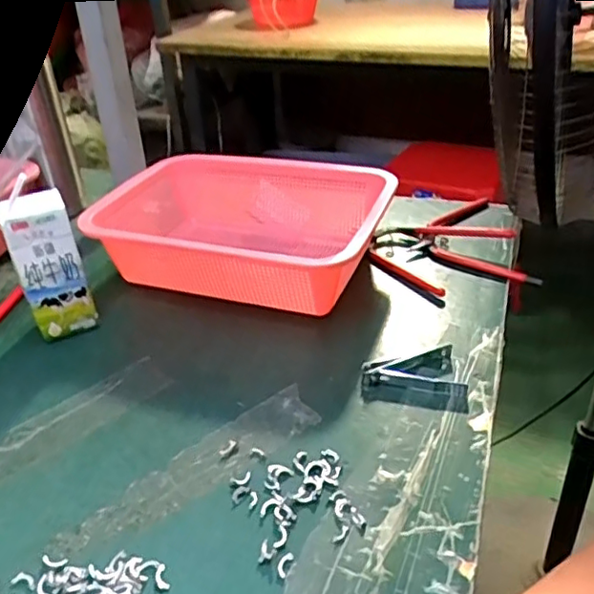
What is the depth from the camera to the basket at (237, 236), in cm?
58.7
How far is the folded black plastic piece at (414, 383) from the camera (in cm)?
45.1
